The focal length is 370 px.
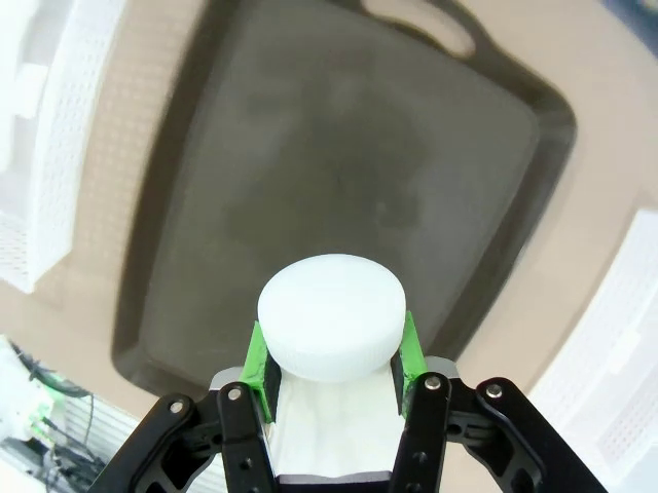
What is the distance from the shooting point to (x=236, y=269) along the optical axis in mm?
297

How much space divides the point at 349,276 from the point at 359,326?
0.073ft

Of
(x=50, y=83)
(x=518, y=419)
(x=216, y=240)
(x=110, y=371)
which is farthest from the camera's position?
(x=110, y=371)

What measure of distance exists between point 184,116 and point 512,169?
25.4cm

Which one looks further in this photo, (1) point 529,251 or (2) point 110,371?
(2) point 110,371

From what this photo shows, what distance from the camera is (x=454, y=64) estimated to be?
9.43 inches

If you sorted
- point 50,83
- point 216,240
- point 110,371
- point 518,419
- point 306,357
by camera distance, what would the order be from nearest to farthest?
point 518,419
point 306,357
point 50,83
point 216,240
point 110,371

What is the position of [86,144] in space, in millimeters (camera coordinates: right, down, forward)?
(-206, -95, 261)

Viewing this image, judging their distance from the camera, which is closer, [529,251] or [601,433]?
[529,251]

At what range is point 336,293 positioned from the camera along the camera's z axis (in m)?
0.13

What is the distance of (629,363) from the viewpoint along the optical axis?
33.7cm

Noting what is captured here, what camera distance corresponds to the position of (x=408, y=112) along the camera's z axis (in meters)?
0.25

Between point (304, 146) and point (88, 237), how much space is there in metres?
0.21

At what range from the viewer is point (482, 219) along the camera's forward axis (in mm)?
281

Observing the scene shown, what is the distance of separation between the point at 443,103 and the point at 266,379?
0.752 feet

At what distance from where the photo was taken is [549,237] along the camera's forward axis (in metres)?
0.29

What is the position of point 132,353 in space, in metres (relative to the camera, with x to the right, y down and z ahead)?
(-0.191, 0.094, 0.319)

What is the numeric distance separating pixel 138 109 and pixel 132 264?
12.5 centimetres

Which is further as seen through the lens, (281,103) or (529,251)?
(529,251)

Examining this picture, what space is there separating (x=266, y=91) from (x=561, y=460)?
0.874 ft

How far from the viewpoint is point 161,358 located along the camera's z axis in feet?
1.08

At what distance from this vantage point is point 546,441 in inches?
2.90

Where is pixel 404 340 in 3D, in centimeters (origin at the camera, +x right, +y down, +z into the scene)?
(2.6, 3.0, 12.8)
